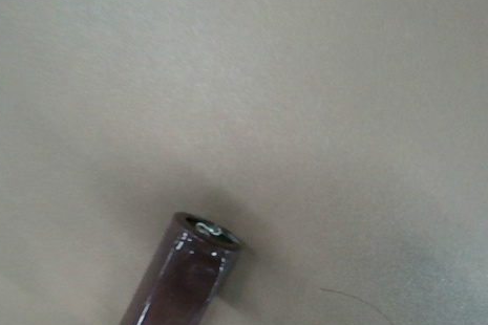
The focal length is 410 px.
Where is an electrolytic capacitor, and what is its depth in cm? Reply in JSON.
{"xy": [179, 293], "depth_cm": 15.5}
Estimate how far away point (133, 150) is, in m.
0.177
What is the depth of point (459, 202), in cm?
16.6
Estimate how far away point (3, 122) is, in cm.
18.1
